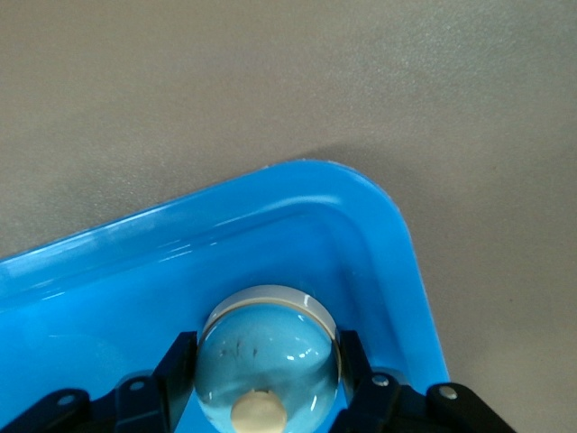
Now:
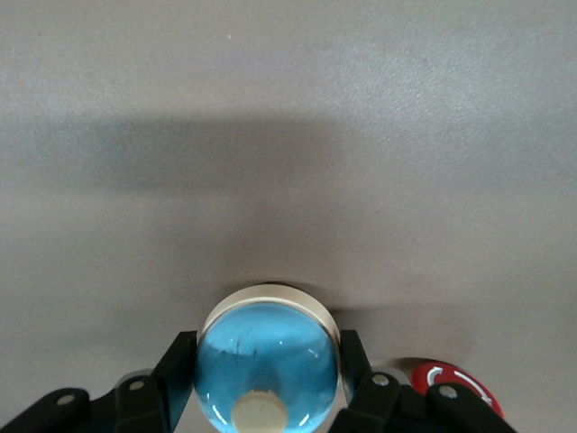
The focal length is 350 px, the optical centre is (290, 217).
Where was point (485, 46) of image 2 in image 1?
out of view
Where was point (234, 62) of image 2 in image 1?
out of view
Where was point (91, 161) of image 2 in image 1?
out of view
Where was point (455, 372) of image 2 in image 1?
out of view
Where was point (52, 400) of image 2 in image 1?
on the gripper
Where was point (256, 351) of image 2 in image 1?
moved
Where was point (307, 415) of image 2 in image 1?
moved
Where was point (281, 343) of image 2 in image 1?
moved
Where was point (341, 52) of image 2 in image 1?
out of view
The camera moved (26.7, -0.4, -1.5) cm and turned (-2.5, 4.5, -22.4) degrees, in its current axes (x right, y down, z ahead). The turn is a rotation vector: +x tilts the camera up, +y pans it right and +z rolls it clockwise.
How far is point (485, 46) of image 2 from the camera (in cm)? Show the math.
Same point in image 1: out of view, so can't triangulate
Estimated depth ~ 12.9 cm
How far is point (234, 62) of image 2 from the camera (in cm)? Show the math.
Same point in image 1: out of view, so can't triangulate
Estimated depth ~ 13.5 cm
